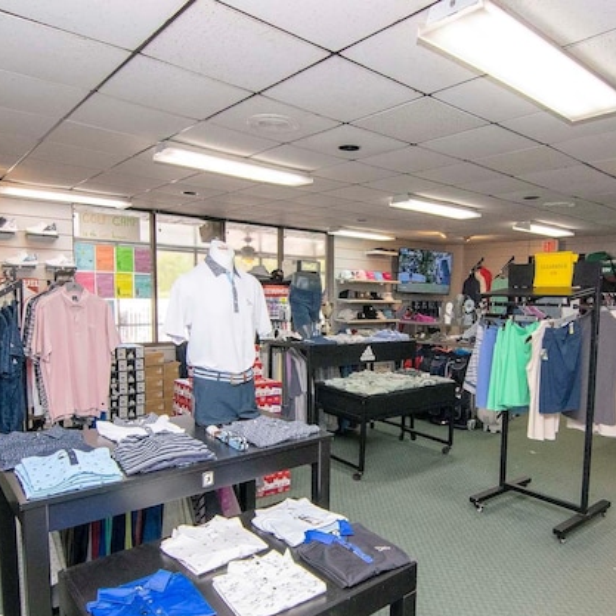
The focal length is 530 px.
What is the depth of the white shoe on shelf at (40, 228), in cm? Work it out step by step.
Endpoints: (25, 232), (57, 229)
Actual size ≈ 35.2 cm
Size in the image = √((57 - 25)² + (232 - 229)²) = 32 px
Distance = focal length · actual size / size in the image = 530 · 35.2 / 32 = 583.0 cm
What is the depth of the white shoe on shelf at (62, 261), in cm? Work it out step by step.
Endpoints: (44, 262), (75, 263)
Actual size ≈ 34.0 cm
Size in the image = √((75 - 44)² + (263 - 262)²) = 31 px
Distance = focal length · actual size / size in the image = 530 · 34.0 / 31 = 581.3 cm
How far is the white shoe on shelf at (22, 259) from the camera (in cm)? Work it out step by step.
Endpoints: (3, 261), (38, 261)
Actual size ≈ 37.6 cm
Size in the image = 38 - 3 = 35 px
Distance = focal length · actual size / size in the image = 530 · 37.6 / 35 = 569.4 cm
